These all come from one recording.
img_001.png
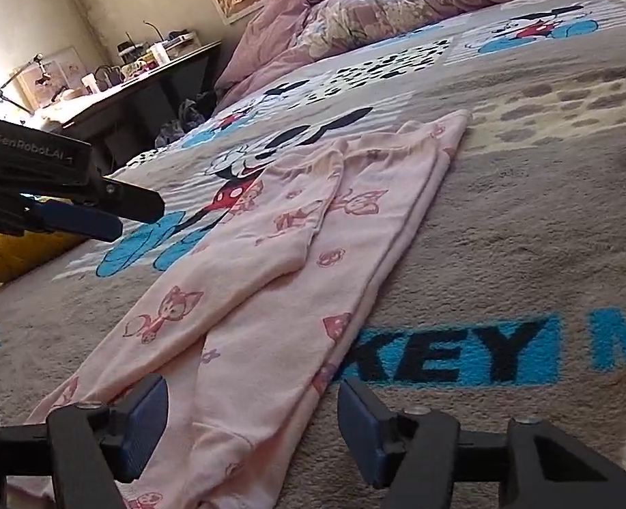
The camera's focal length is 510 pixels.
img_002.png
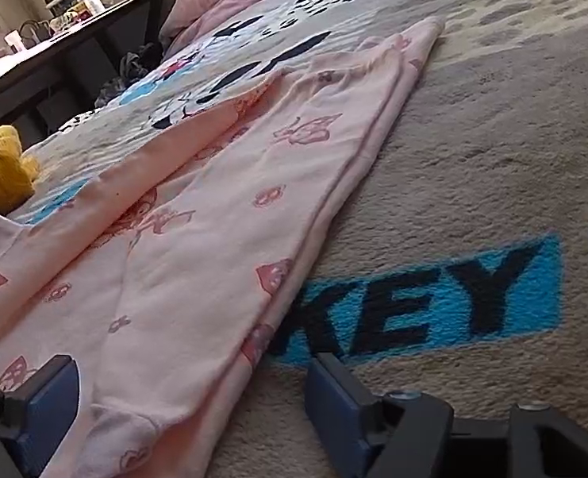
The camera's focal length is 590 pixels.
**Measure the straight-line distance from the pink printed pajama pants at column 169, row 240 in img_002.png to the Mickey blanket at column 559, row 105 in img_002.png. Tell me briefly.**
Straight line: 167 millimetres.

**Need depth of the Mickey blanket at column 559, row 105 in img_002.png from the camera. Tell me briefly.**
Its depth is about 212 millimetres.

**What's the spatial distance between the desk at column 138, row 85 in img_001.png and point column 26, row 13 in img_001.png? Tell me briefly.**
Best guess: 887 millimetres.

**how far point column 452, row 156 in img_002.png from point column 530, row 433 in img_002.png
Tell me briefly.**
Around 152 millimetres, point to point.

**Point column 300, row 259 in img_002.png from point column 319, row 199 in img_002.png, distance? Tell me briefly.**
Roughly 29 millimetres in a straight line.

